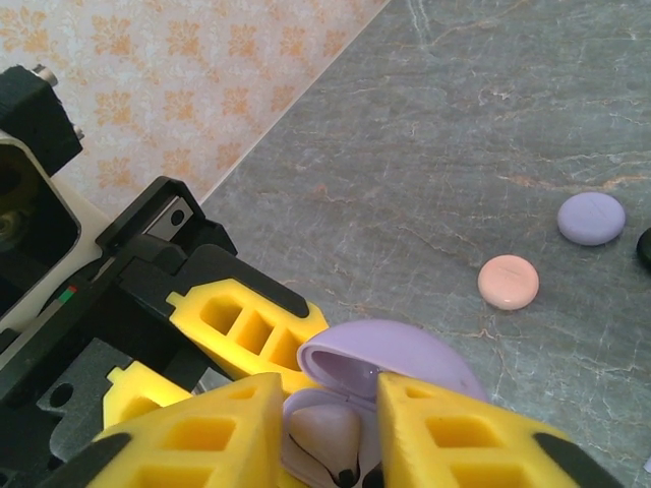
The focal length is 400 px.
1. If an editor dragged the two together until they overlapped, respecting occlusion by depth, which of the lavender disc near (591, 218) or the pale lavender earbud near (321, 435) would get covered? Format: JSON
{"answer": "the lavender disc"}
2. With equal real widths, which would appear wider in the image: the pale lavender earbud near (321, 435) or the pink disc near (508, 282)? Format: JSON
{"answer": "the pale lavender earbud"}
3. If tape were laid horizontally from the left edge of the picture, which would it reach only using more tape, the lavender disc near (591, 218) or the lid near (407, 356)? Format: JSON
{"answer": "the lavender disc"}
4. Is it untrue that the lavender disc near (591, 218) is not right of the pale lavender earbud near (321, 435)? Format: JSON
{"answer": "yes"}
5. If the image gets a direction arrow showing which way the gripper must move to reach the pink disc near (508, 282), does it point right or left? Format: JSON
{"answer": "right"}
